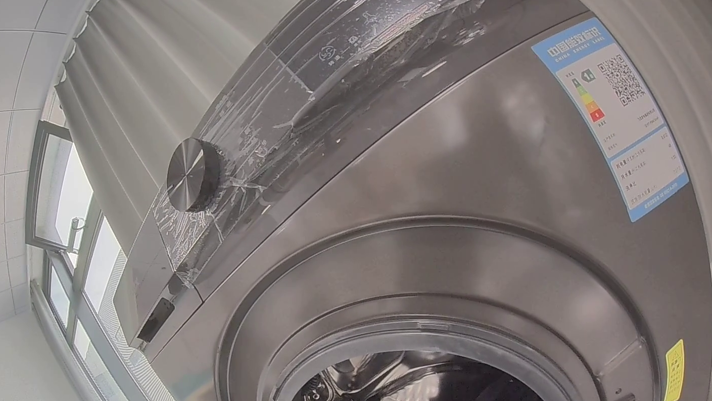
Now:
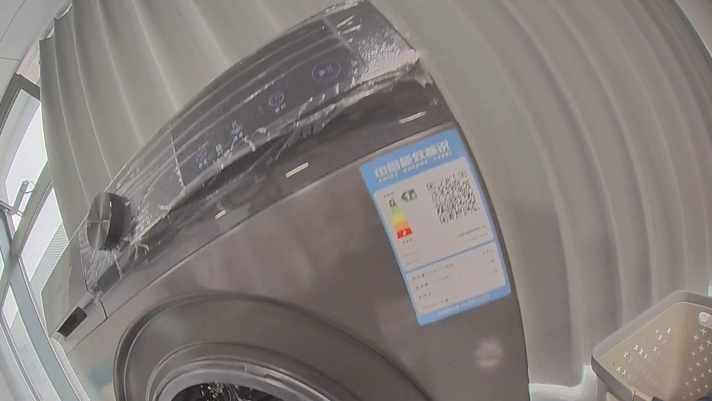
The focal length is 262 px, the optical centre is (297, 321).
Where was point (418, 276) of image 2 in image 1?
[619, 164]
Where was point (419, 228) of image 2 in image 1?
[607, 109]
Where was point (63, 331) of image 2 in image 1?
[145, 335]
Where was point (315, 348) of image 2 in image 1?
[516, 276]
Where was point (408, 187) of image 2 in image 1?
[583, 68]
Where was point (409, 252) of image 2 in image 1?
[607, 135]
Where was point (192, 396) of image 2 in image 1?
[308, 389]
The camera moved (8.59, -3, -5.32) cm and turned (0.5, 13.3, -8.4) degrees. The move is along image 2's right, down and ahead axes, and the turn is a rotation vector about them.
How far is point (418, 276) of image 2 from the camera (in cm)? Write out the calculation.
Same point in image 1: (619, 164)
Lens distortion: too large to triangulate
Depth by eye ≈ 15.9 cm
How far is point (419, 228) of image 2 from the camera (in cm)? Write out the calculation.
Same point in image 1: (607, 109)
Lens distortion: too large to triangulate
Depth by eye ≈ 14.9 cm
